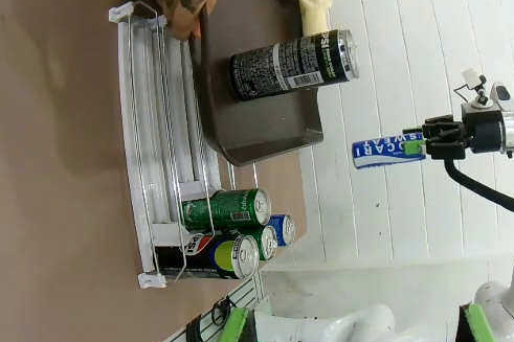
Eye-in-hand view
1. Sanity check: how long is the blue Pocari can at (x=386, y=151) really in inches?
5 in
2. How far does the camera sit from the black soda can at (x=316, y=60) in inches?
16 in
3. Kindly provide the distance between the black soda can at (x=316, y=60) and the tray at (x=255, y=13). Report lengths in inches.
7 in
